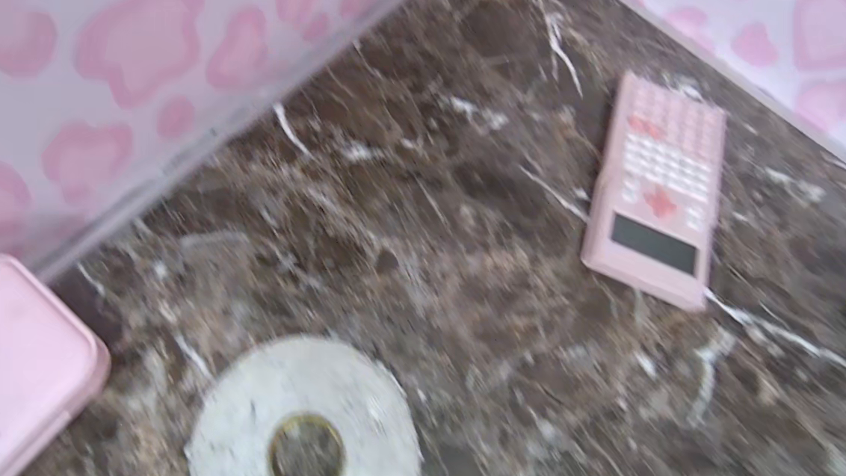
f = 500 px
1. Is the measured width of the pink calculator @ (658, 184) below 3.6 centimeters? (Y/N)
N
2. To sit in the horizontal centre of the image, should the pink calculator move right or left?
Left
